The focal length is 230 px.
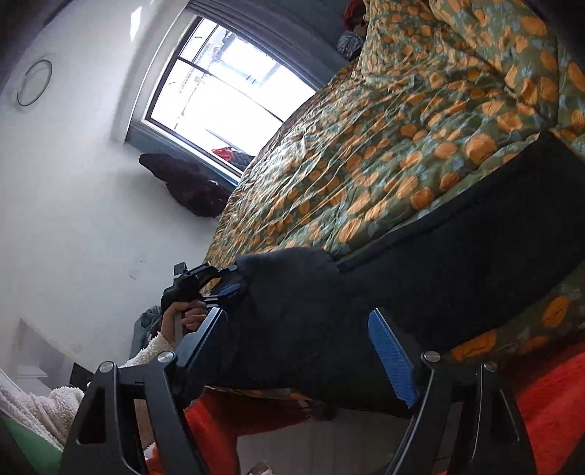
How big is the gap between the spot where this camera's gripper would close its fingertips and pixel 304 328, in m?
0.166

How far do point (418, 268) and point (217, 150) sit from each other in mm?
3360

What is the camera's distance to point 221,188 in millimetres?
2662

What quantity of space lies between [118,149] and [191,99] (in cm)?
118.7

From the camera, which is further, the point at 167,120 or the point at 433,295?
the point at 167,120

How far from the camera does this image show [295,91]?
2.037 meters

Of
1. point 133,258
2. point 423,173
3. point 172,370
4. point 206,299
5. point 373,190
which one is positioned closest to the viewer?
point 172,370

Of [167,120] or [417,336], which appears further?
[167,120]

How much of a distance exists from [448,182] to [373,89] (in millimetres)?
560

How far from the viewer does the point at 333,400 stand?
0.714ft

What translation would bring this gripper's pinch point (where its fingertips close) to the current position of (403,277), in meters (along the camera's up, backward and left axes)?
(0.011, -0.068, -0.101)

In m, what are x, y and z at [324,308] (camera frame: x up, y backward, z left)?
(-0.072, -0.271, -0.034)

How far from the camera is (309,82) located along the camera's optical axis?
5.692 ft

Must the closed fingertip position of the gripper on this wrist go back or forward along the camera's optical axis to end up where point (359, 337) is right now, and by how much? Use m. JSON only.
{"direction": "forward", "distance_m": 0.080}

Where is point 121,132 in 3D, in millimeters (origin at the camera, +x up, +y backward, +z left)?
(1587, -1996, 2353)

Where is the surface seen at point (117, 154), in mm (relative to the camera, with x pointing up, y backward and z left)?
(1263, -2021, 2343)

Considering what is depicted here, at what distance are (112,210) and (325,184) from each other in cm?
247.5

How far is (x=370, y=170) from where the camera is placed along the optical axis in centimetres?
39.1

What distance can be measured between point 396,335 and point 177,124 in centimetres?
350.0

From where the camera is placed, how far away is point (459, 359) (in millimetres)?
127

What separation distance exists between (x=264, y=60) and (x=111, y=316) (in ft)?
9.854

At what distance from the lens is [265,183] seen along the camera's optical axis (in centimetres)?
100.2

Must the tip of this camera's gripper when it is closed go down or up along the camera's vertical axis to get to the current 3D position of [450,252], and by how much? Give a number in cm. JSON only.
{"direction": "up", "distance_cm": 3.5}

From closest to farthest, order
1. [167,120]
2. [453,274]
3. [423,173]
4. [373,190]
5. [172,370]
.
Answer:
[172,370], [453,274], [423,173], [373,190], [167,120]

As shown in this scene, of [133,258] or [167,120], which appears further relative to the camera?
[167,120]

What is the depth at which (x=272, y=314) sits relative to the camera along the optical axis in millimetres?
363

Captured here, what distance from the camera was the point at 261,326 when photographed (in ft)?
1.221
